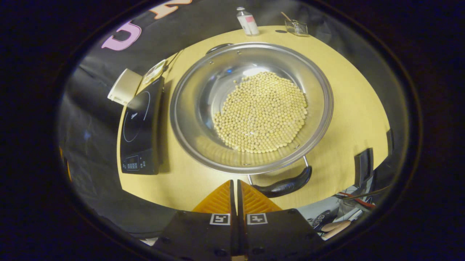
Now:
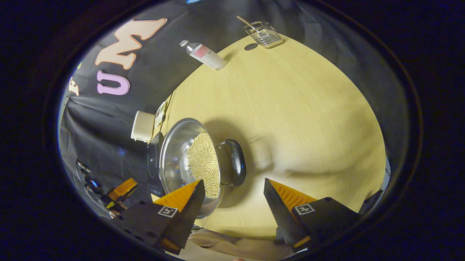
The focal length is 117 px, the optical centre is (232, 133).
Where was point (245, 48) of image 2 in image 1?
[275, 30]
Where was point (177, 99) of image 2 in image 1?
[184, 55]
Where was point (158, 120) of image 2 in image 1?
[150, 76]
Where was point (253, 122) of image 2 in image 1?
hidden
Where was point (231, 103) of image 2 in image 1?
hidden
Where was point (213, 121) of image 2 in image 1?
hidden
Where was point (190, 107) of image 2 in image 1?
hidden
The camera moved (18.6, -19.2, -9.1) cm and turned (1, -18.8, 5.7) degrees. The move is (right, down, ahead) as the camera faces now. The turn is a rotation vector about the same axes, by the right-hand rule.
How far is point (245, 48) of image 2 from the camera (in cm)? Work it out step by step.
Same point in image 1: (275, 30)
Lens distortion: too large to triangulate
Estimated depth ≈ 33.1 cm
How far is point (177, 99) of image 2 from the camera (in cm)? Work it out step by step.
Same point in image 1: (184, 55)
Lens distortion: too large to triangulate
Estimated depth ≈ 55.5 cm
